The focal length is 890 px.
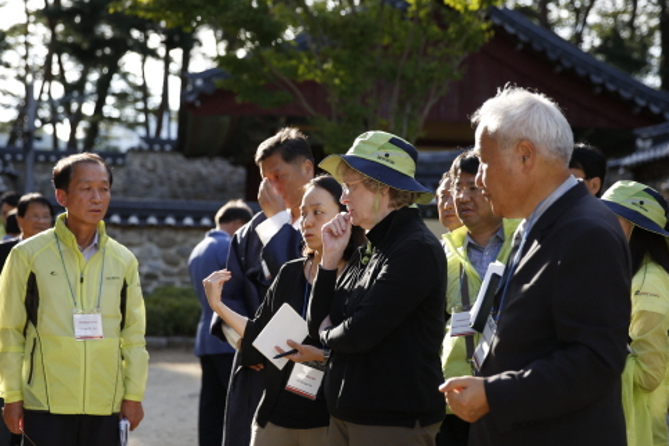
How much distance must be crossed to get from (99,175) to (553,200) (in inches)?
87.6

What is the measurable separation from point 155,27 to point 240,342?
80.8ft

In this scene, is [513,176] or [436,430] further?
[436,430]

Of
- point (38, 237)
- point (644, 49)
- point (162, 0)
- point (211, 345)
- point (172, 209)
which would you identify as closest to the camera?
point (38, 237)

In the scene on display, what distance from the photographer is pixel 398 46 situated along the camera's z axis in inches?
453

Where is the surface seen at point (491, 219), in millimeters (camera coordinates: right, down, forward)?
(655, -14, 3758)

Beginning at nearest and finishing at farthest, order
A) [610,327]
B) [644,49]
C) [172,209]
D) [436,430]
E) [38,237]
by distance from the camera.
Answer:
[610,327]
[436,430]
[38,237]
[172,209]
[644,49]

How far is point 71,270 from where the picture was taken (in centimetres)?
379

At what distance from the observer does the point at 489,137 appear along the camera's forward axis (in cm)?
237

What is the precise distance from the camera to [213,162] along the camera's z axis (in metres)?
28.4

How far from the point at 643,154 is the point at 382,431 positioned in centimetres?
1238

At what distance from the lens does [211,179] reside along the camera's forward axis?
91.5ft

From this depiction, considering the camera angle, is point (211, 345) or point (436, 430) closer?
point (436, 430)

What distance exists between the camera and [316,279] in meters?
3.27

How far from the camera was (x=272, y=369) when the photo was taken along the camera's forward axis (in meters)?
3.52

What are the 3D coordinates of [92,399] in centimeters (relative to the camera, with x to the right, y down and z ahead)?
(-102, 75, 369)

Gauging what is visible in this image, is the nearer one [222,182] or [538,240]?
[538,240]

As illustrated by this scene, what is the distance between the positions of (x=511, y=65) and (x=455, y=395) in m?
16.2

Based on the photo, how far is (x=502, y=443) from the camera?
2.28 m

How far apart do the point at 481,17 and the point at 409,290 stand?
9.46m

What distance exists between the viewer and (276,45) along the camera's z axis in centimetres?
1116

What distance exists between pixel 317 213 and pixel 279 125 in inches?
574

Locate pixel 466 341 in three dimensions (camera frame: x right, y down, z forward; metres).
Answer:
(0.53, 0.47, 3.57)
